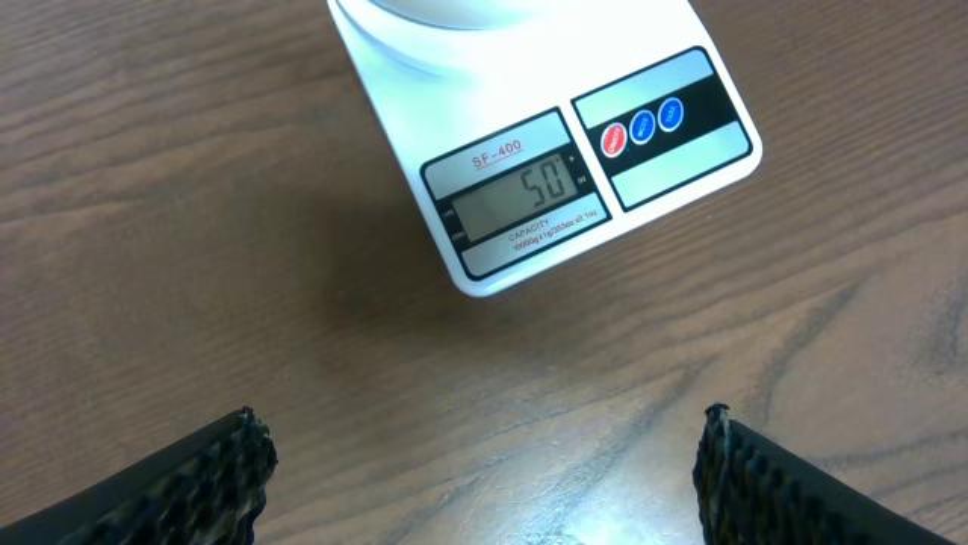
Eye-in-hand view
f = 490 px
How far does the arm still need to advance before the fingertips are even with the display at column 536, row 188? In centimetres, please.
13.6 centimetres forward.
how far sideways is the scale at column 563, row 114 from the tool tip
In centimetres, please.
I'd say 3.3 centimetres right.
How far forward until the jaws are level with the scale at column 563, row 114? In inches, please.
6.1 inches or so.
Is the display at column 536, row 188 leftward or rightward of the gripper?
For the display at column 536, row 188, it's right.
